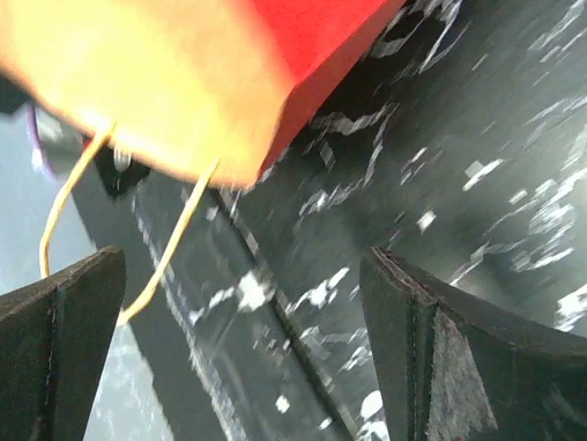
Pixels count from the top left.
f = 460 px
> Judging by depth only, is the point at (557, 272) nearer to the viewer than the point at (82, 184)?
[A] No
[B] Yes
[B]
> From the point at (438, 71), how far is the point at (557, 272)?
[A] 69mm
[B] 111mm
[B]
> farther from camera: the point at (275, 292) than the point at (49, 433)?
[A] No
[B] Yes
[B]
